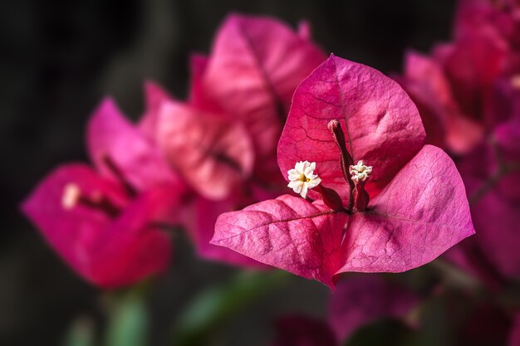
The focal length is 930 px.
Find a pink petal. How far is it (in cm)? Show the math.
Location: (259, 75)
Endpoints: (256, 17), (261, 168)
Span in the image = √((261 − 256)² + (168 − 17)²) = 151 px
Physical span ≈ 3.8 cm
Depth = focal length × physical span / span in the image = 930 × 3.8 / 151 = 23.4 cm
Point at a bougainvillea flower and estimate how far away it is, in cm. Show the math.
Location: (344, 205)
Endpoints: (274, 265), (419, 118)
Span in the image = √((419 − 274)² + (265 − 118)²) = 206 px
Physical span ≈ 3.8 cm
Depth = focal length × physical span / span in the image = 930 × 3.8 / 206 = 17.2 cm
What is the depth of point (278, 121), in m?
0.24
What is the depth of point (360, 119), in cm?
17.7
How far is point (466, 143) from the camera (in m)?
0.24
